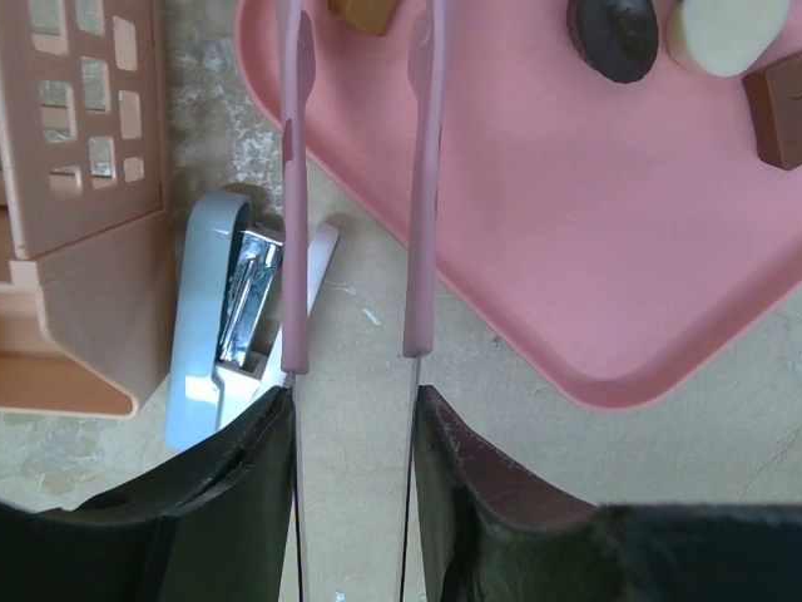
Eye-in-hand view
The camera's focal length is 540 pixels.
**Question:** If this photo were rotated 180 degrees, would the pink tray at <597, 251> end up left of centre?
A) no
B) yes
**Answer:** B

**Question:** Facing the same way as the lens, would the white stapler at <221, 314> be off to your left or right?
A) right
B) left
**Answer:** B

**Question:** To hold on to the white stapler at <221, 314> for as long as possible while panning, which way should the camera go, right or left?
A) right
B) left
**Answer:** B

